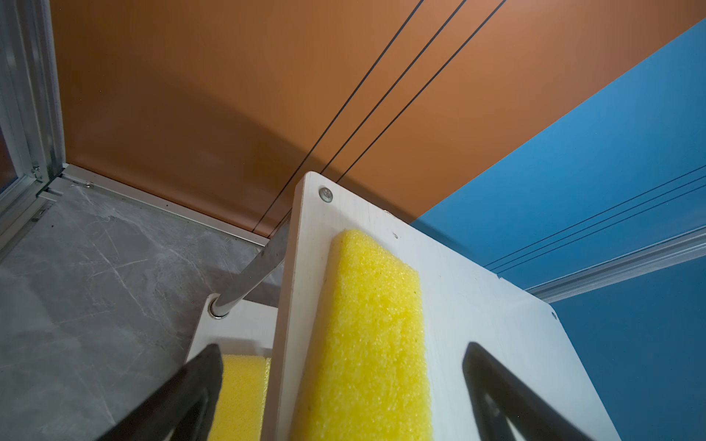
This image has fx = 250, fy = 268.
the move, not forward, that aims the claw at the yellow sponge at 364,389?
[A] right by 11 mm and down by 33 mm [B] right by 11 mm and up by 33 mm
A
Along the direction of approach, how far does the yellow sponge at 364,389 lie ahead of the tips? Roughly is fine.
9 mm
